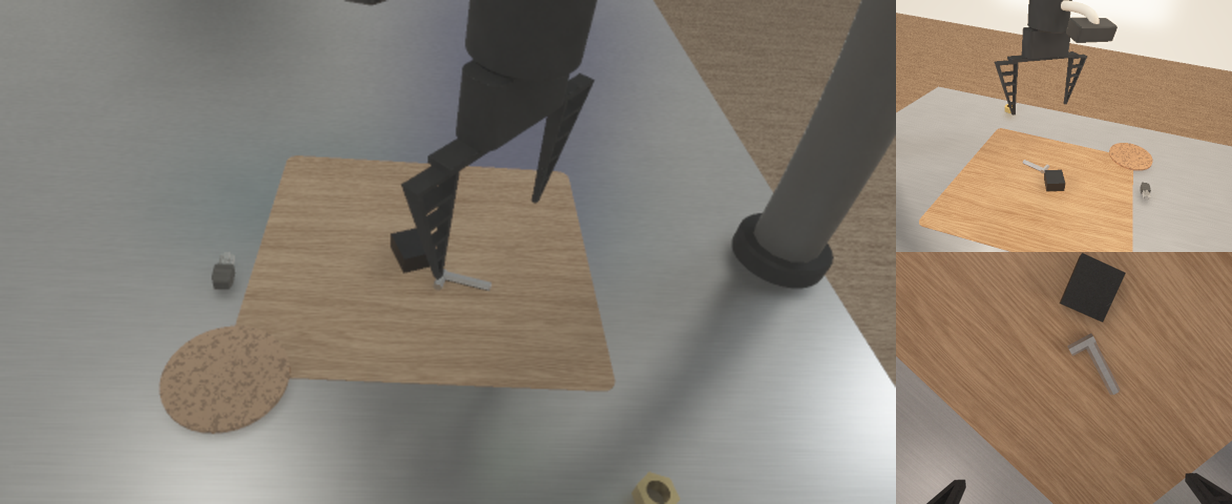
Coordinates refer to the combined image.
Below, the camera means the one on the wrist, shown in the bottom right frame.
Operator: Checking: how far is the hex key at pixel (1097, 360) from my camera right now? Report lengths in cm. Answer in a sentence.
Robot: The estimated depth of the hex key at pixel (1097, 360) from the camera is 25.5 centimetres.
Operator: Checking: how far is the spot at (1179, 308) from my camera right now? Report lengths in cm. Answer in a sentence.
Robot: The estimated depth of the spot at (1179, 308) from the camera is 25.7 centimetres.
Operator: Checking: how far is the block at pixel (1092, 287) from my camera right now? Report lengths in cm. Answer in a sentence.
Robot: The estimated depth of the block at pixel (1092, 287) from the camera is 23.2 centimetres.
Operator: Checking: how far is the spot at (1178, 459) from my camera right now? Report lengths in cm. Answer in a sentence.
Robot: The estimated depth of the spot at (1178, 459) from the camera is 28.5 centimetres.
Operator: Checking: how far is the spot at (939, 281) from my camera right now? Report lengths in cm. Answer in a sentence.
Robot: The estimated depth of the spot at (939, 281) from the camera is 24.2 centimetres.
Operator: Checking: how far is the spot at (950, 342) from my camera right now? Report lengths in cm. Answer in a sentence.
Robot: The estimated depth of the spot at (950, 342) from the camera is 25.2 centimetres.
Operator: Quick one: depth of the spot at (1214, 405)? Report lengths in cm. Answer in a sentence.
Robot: The spot at (1214, 405) lies at roughly 27.6 centimetres from the camera.
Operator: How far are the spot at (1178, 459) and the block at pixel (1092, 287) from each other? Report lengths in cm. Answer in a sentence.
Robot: The distance of the spot at (1178, 459) from the block at pixel (1092, 287) is about 15.8 centimetres.
